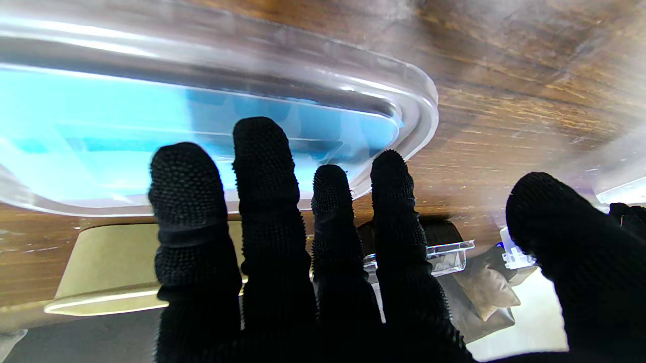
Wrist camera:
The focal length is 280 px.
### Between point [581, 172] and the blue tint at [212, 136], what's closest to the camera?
The blue tint at [212, 136] is closer.

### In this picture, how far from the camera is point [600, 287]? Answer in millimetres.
It's roughly 54 millimetres from the lens.

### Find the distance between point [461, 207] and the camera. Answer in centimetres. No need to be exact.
It's roughly 28 centimetres from the lens.

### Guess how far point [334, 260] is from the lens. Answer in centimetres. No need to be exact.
9 centimetres from the camera.

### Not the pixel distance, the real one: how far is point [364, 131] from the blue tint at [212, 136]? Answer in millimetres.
Approximately 52 millimetres.

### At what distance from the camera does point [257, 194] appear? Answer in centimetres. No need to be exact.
It's about 7 centimetres away.

